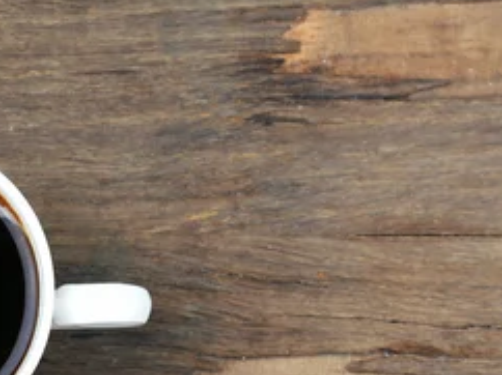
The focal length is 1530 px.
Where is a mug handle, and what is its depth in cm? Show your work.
Position in the image: (100, 307)
Edges: (54, 311), (150, 305)
Size in the image = √((150 − 54)² + (311 − 305)²) = 96 px
True size ≈ 2.6 cm
Distance = focal length × true size ÷ size in the image = 1530 × 2.6 ÷ 96 = 41.4 cm
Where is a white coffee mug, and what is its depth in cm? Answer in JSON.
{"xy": [48, 303], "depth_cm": 40.7}
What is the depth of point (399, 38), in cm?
45.9
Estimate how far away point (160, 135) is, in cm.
45.5
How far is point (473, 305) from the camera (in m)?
0.457
